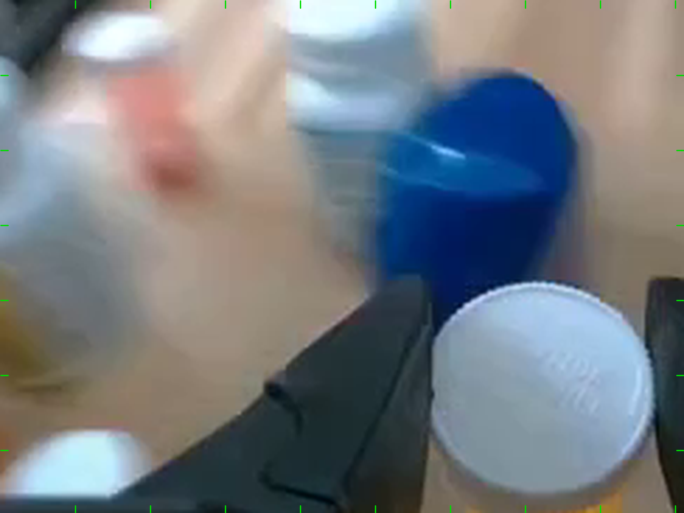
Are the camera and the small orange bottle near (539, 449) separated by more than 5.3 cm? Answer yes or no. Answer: Yes
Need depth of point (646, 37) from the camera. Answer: 41.2 cm or so.
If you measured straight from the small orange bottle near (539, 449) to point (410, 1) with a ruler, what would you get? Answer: About 17.7 cm apart.
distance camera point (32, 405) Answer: About 29.0 cm from the camera.
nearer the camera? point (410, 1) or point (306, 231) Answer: Point (410, 1).
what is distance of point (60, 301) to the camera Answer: Around 27.0 cm.
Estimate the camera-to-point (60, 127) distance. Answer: About 37.8 cm.
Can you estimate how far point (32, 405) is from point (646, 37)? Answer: Straight line: 30.3 cm.
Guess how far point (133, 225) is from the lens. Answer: Close to 33.4 cm.
